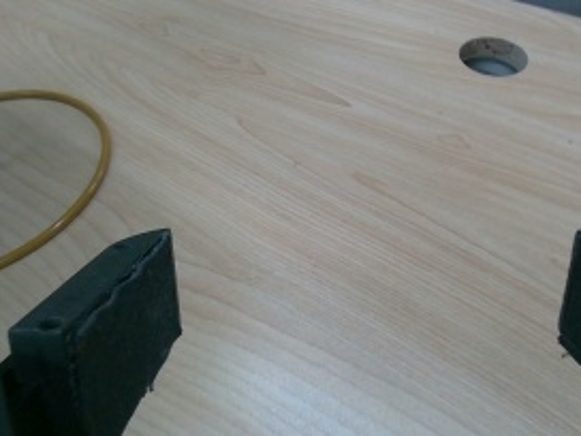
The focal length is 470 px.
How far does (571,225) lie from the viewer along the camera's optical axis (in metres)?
0.24

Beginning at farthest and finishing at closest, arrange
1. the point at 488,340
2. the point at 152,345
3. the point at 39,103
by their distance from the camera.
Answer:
1. the point at 39,103
2. the point at 488,340
3. the point at 152,345

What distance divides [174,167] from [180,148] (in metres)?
0.02

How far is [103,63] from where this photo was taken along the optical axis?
1.202ft

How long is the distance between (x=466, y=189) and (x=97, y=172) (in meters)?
0.22

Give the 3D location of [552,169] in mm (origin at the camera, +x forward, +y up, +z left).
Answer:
(262, 28, -155)

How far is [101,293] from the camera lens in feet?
0.23

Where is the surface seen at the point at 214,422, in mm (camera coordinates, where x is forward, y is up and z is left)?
(196, -85, 31)

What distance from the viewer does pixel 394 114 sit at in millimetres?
304

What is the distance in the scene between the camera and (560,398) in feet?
0.61

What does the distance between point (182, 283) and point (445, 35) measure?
274 mm

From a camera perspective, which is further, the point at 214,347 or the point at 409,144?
the point at 409,144

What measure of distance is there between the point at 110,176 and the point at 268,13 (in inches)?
7.85

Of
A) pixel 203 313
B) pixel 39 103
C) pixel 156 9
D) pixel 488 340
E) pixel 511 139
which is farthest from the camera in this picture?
pixel 156 9

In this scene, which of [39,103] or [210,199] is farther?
[39,103]

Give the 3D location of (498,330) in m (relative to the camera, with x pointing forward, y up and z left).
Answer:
(0.207, -0.052, -0.096)

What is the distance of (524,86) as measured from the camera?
0.31 meters

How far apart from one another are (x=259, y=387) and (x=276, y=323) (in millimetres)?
31

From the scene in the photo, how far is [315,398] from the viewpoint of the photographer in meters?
0.20

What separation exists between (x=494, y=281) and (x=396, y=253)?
0.05m

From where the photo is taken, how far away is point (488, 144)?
0.28 meters

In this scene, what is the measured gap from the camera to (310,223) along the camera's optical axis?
10.02 inches

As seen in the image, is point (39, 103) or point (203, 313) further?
point (39, 103)
